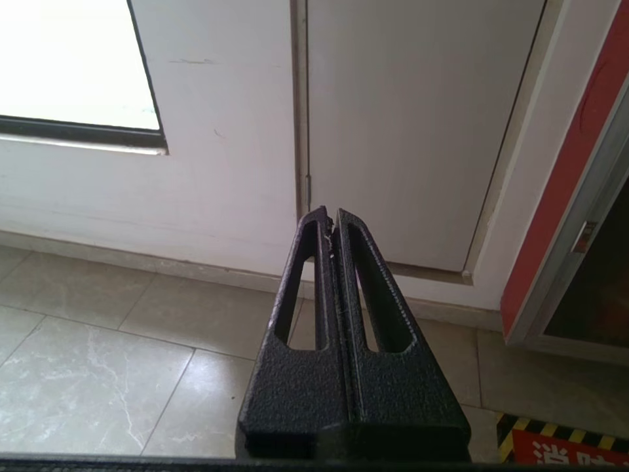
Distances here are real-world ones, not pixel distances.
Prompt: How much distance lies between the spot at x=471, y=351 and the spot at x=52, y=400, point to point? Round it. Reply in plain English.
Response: The distance is about 1.3 m.

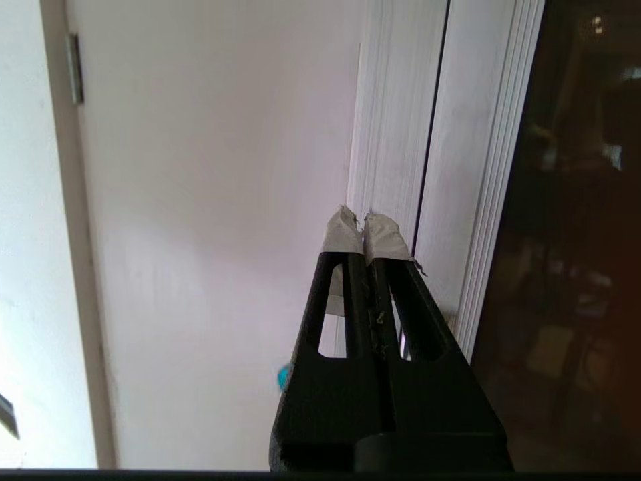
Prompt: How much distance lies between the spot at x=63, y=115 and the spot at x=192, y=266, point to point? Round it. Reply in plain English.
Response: The distance is about 0.3 m.

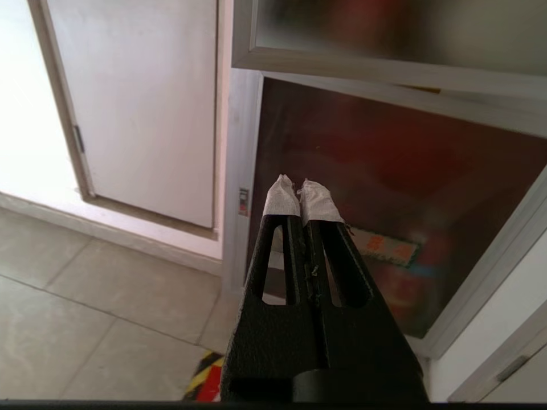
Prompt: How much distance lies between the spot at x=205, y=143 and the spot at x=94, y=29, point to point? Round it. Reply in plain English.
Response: The distance is about 0.4 m.

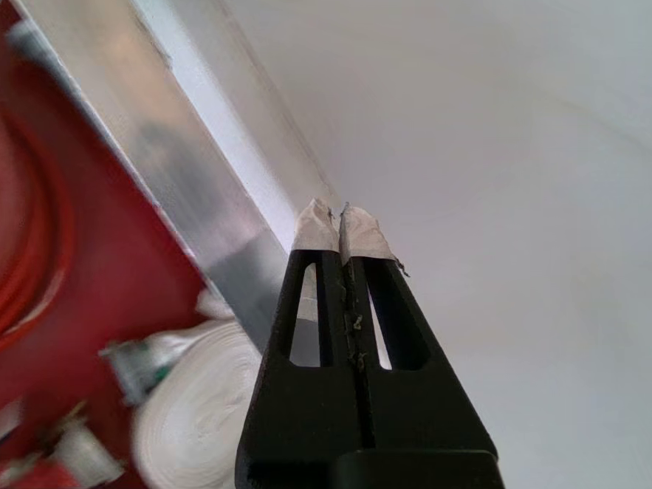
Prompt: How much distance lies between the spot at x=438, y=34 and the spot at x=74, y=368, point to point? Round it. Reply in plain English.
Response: The distance is about 0.6 m.

